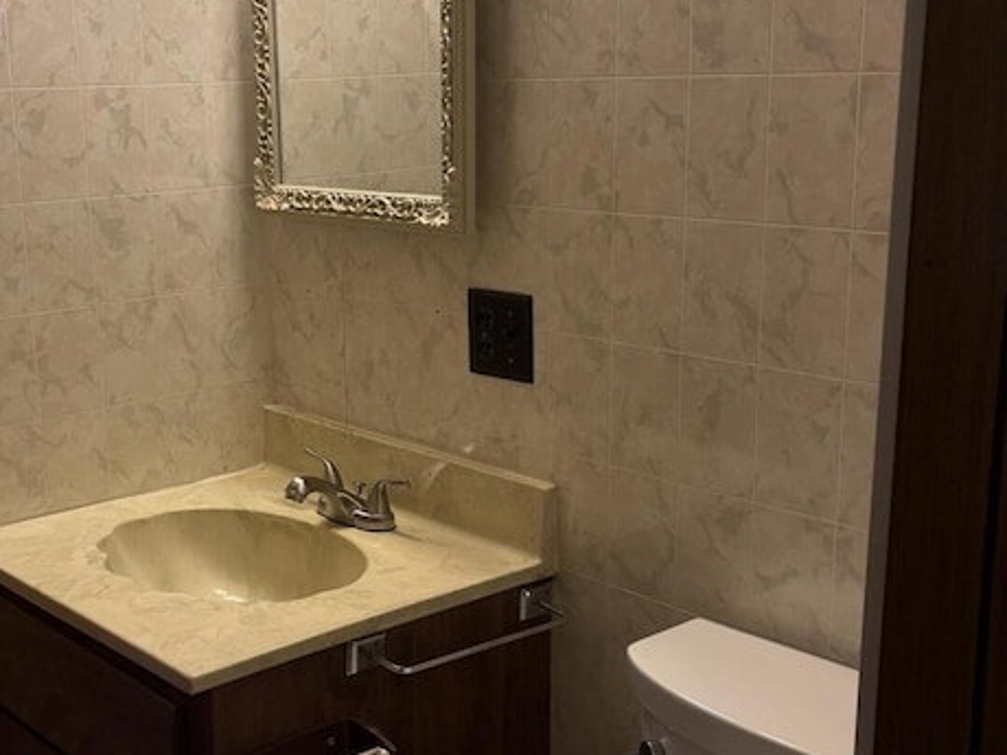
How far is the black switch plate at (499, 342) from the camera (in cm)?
198.1
